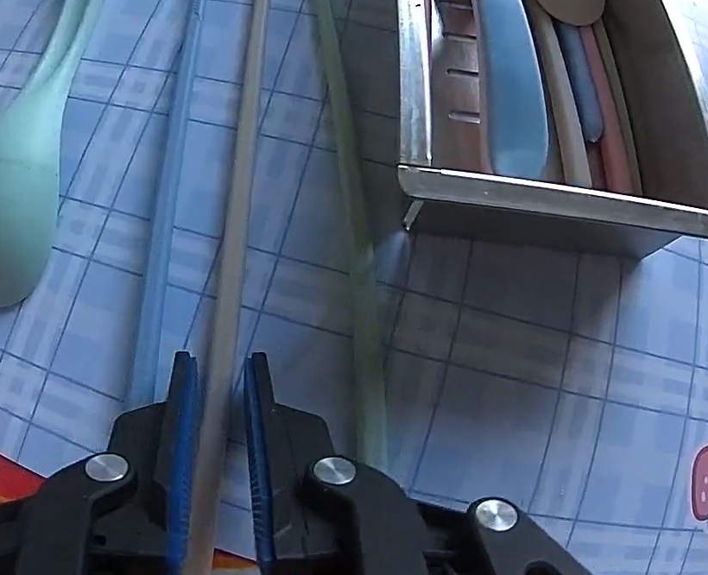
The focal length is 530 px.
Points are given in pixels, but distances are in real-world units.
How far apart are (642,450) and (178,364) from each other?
134 mm

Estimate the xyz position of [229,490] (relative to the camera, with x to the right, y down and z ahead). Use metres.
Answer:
(-0.029, 0.052, 0.126)

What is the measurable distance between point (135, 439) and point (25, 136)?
0.310 ft

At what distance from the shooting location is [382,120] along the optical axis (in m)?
0.154

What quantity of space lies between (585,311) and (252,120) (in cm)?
11.3

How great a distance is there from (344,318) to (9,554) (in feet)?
0.323

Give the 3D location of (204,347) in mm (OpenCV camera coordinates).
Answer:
(-38, 16, 134)

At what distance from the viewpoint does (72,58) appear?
0.145m

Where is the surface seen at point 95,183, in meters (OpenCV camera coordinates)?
(-0.076, -0.030, 0.141)

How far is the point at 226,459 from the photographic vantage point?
0.128 metres

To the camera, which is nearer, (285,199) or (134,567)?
(134,567)

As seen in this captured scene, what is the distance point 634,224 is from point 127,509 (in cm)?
11.6

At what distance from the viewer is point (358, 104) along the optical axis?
155 millimetres

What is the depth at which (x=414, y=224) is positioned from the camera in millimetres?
140

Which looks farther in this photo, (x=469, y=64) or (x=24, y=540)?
(x=469, y=64)

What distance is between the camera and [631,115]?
157mm

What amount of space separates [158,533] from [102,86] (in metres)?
0.141

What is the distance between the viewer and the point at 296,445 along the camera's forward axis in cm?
9.2

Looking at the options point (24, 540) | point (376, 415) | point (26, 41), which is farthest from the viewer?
point (26, 41)

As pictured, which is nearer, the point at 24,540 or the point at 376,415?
the point at 24,540

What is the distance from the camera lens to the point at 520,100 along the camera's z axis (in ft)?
0.433

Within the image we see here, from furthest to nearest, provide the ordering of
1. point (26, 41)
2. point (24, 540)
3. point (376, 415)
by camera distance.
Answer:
point (26, 41), point (376, 415), point (24, 540)

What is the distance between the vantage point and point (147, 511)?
0.072m
